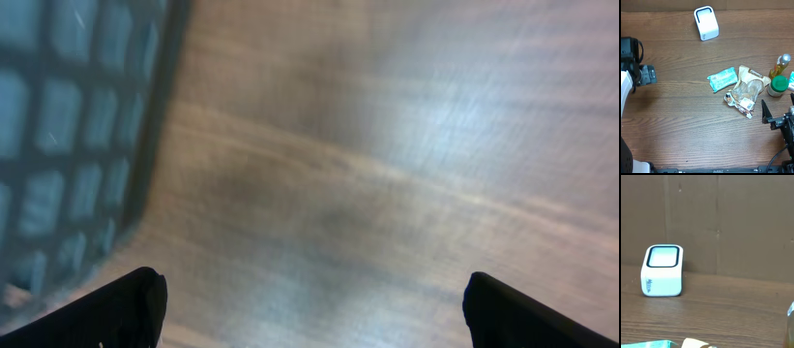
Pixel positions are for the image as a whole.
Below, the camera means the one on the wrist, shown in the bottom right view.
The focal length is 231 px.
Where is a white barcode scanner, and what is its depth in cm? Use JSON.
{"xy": [663, 270], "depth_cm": 51.1}
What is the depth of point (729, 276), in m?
0.639
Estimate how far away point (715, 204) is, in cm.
57.3
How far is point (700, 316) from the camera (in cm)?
45.8
